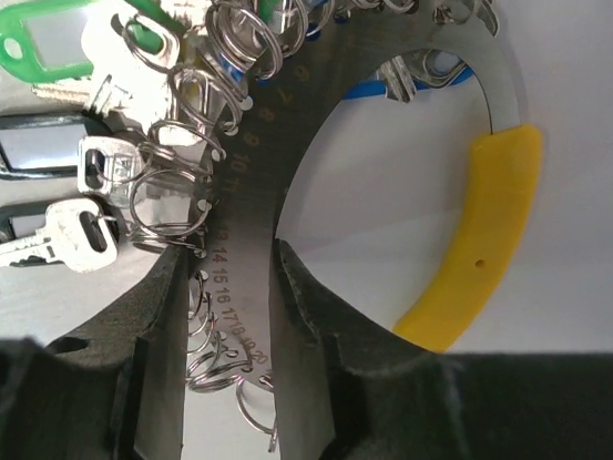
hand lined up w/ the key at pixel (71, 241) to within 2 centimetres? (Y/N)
N
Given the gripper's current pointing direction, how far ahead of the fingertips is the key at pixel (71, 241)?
0.6 centimetres
